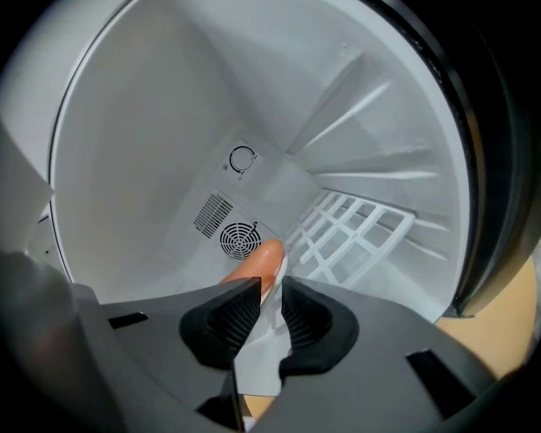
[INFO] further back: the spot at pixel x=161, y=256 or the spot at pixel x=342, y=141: The spot at pixel x=161, y=256
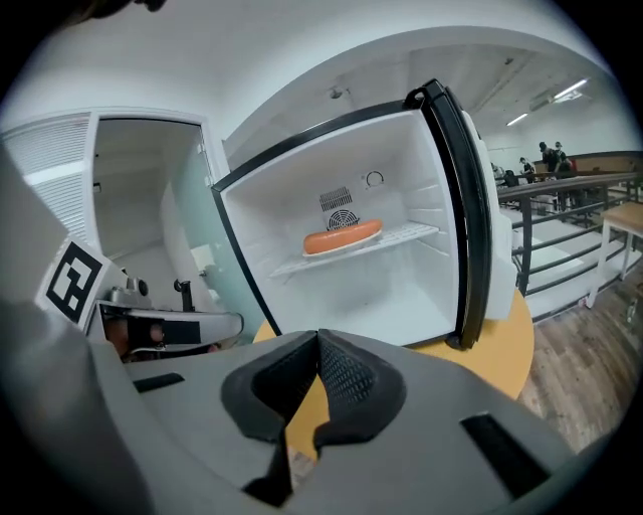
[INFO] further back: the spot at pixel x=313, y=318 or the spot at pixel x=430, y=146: The spot at pixel x=313, y=318
